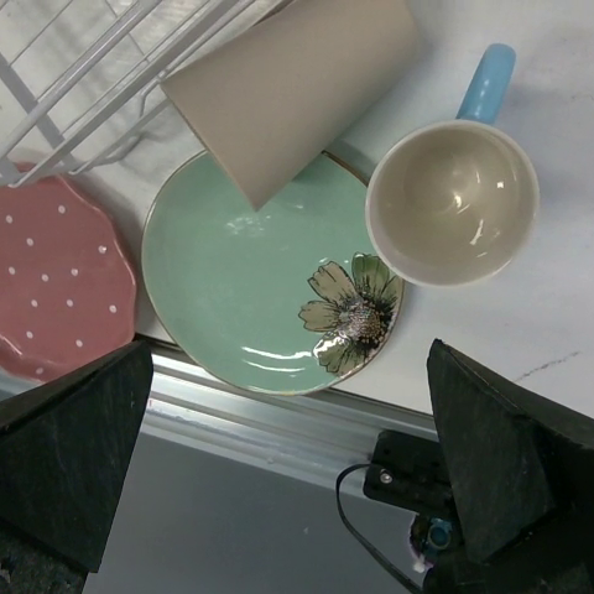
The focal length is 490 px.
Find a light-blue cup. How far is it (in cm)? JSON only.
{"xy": [452, 198], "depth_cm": 32.5}
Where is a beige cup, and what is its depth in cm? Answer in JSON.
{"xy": [271, 98], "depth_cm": 24.5}
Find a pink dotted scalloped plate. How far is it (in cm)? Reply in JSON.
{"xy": [35, 277], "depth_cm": 41.4}
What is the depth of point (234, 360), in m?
0.398
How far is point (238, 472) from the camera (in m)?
0.456
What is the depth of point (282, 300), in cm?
37.8
